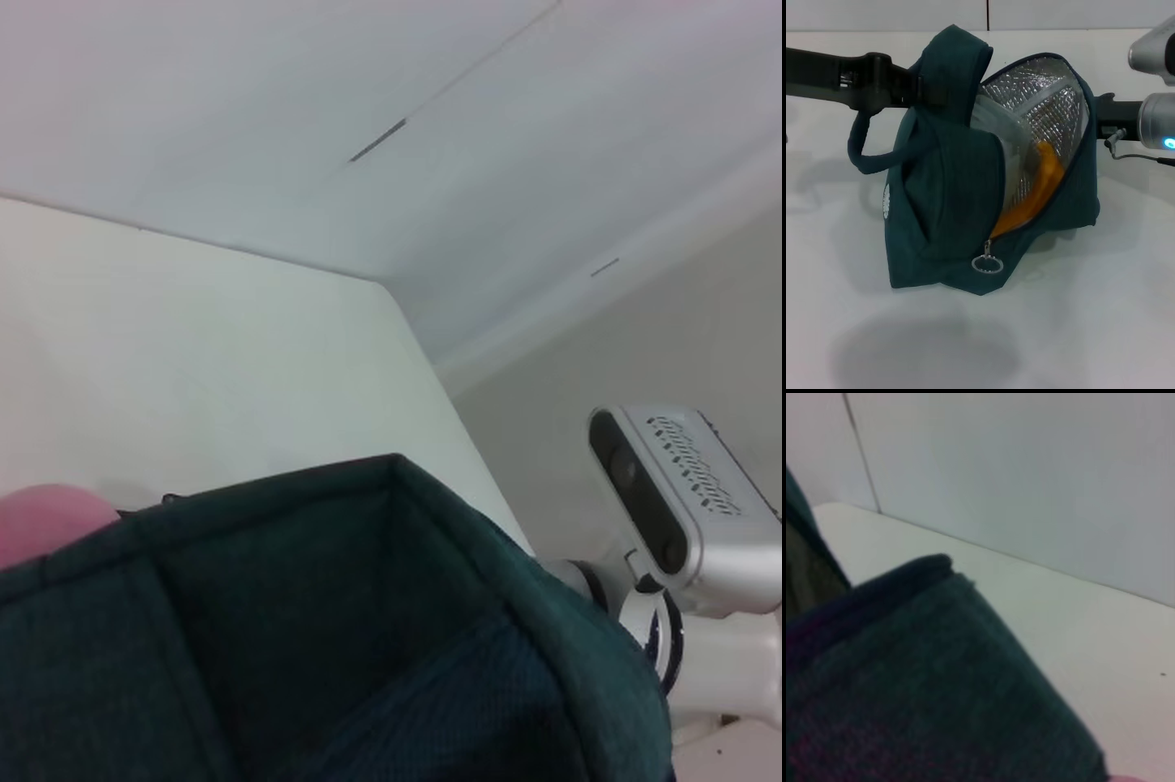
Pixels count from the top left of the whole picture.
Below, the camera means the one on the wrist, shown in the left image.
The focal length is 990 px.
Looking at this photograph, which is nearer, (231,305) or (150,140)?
(150,140)

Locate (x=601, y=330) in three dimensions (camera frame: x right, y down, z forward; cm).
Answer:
(31.4, -9.1, 149.4)

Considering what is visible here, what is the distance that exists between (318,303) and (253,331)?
12.0 centimetres

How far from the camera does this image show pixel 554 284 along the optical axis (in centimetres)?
121.2

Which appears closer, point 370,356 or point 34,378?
point 34,378

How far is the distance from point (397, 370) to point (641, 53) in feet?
0.982

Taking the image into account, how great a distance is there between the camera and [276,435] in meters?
0.591

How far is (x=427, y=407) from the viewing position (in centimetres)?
83.3

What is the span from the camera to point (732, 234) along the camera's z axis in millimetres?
1410

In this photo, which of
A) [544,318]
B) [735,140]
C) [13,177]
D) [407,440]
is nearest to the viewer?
[13,177]

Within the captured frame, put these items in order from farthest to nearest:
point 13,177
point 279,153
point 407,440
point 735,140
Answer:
1. point 735,140
2. point 407,440
3. point 279,153
4. point 13,177

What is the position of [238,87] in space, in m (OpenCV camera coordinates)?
(-0.074, -0.149, 0.486)

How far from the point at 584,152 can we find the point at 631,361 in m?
0.710

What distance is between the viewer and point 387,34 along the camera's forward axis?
0.506 meters

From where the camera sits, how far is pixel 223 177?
1.859ft

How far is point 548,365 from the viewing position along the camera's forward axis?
1.533m

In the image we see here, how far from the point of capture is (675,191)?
1.075 metres

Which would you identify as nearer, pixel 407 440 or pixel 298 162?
pixel 298 162

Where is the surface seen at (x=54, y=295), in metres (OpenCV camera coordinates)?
(-0.162, -0.046, 0.475)

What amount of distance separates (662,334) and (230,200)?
3.281 ft

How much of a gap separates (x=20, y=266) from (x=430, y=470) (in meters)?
0.388

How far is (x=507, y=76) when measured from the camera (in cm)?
62.0

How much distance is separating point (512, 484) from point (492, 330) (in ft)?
1.213
